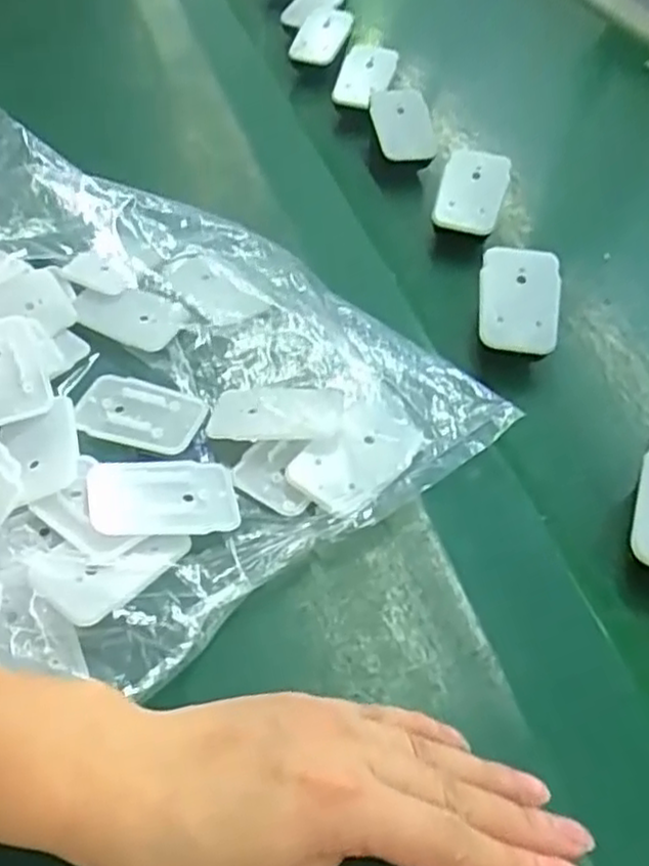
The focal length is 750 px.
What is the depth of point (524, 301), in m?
0.421
